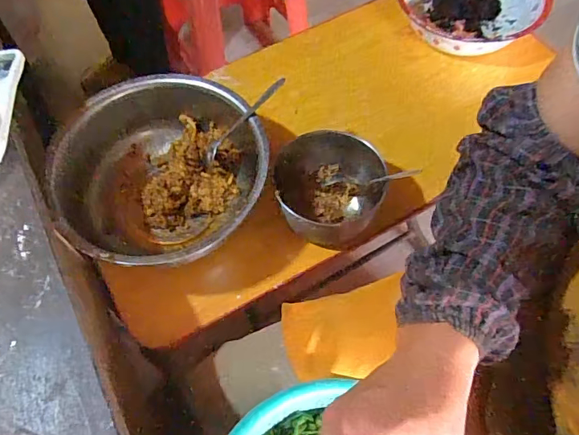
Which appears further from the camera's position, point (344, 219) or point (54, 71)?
point (54, 71)

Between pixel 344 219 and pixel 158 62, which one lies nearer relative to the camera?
pixel 344 219

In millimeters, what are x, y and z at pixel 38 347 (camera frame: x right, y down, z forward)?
(-217, 112, 375)

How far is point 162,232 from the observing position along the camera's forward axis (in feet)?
2.09

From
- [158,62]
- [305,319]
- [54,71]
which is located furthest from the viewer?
[158,62]

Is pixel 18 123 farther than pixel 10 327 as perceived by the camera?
Yes

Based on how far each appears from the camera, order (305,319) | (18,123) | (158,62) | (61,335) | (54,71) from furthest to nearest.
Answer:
1. (158,62)
2. (54,71)
3. (18,123)
4. (305,319)
5. (61,335)

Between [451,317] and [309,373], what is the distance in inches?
8.79

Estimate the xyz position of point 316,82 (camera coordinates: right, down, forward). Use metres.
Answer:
(0.042, -0.220, 0.781)

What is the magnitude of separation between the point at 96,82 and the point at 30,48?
0.671 ft

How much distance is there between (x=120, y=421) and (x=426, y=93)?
66.8 cm

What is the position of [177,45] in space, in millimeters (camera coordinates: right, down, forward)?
(-385, -583, 1599)

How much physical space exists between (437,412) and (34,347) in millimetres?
326

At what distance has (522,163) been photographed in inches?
13.74

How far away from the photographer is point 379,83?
0.79m

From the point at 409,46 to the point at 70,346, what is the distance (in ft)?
2.37

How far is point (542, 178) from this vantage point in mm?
346

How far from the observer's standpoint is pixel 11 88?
518mm

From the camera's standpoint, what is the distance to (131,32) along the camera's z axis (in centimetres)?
153.2

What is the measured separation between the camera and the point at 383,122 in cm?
76.5

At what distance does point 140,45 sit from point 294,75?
1.00 m

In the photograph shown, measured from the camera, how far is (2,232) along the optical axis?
1.434 ft

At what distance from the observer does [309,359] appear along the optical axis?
0.49 m
